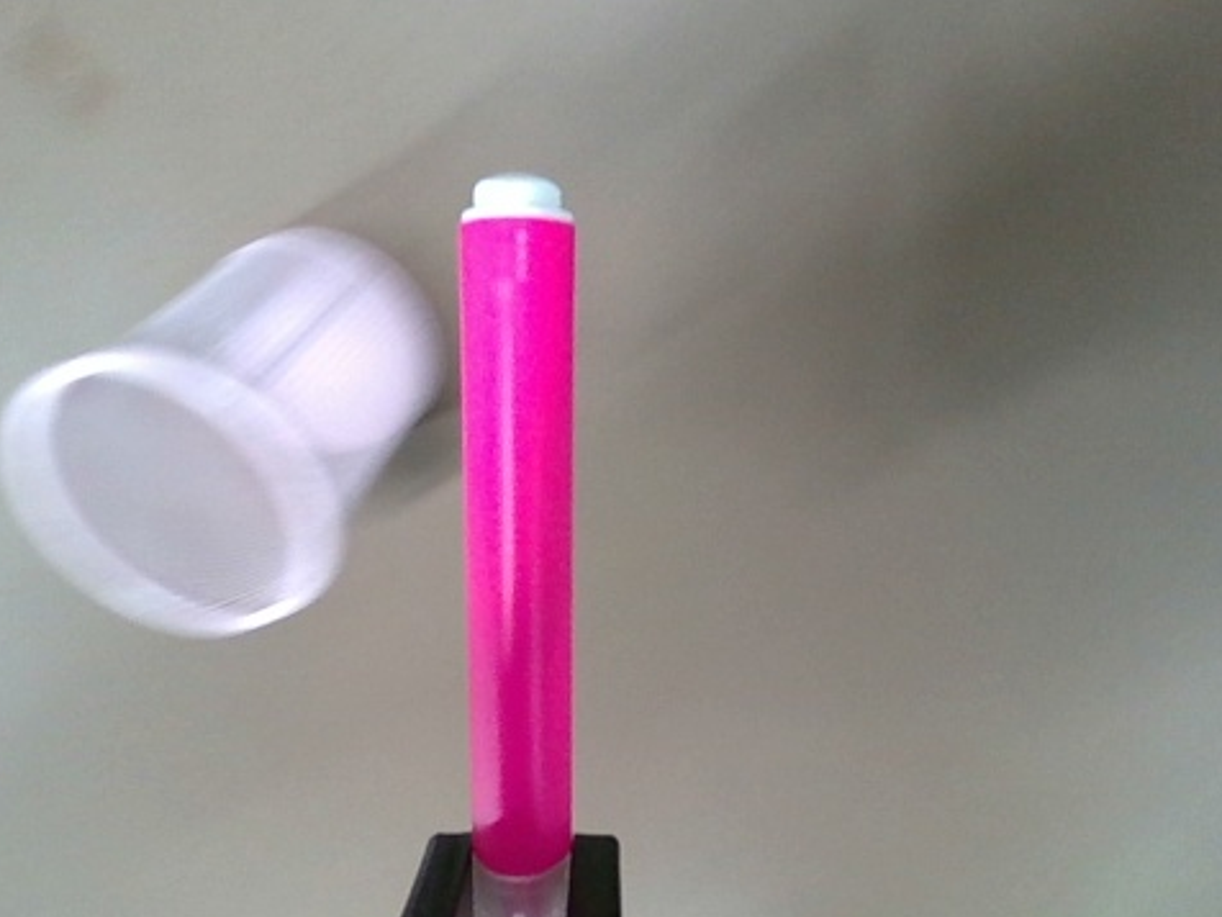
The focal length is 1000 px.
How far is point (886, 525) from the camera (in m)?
0.336
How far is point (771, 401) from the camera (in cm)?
31.8
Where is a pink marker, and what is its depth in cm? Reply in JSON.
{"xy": [514, 229], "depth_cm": 12.7}
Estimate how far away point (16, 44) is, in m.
0.299
